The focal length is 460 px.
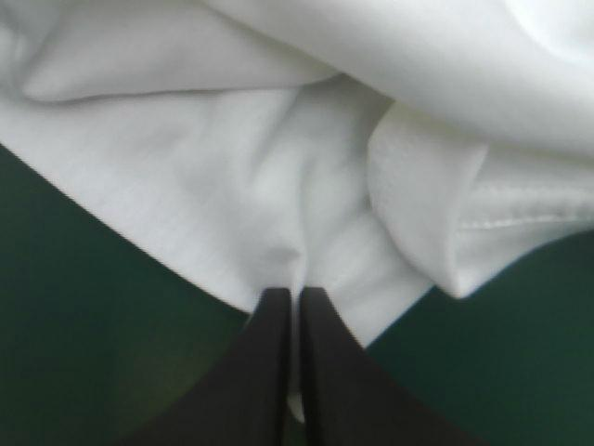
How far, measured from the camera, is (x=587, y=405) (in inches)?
5.02

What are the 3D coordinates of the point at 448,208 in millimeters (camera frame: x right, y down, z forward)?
(39, 2, 115)

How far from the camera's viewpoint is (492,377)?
0.13 m

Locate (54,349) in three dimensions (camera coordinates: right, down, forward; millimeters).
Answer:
(-66, 41, 128)

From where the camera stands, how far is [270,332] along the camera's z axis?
92mm

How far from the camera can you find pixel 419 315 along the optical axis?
0.413 feet

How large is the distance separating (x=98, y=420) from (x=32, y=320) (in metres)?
0.03

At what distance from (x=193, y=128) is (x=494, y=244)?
0.09 metres

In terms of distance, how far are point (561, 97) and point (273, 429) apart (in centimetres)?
8.8

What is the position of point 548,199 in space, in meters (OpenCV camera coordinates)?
(0.064, 0.000, 0.116)

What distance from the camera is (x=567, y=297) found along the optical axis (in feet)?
0.41

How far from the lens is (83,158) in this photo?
0.12m

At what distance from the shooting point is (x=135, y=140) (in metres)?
0.12

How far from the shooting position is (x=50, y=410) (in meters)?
0.13

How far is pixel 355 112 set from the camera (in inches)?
4.89

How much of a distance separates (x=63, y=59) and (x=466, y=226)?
109mm

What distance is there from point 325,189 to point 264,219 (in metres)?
0.02

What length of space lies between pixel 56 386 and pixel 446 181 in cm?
11.9
